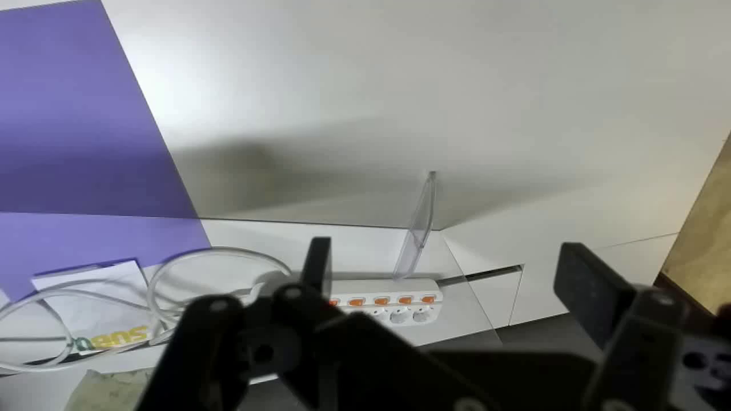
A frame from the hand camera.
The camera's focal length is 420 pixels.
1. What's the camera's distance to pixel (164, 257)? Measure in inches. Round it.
roughly 23 inches
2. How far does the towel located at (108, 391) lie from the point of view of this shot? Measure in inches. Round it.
roughly 13 inches
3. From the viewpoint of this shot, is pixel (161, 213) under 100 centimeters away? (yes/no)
yes
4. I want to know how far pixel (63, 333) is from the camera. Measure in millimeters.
roughly 603 millimeters
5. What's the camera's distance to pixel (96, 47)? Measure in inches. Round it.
roughly 16 inches
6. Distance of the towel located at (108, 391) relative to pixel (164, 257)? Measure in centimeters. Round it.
roughly 26 centimeters
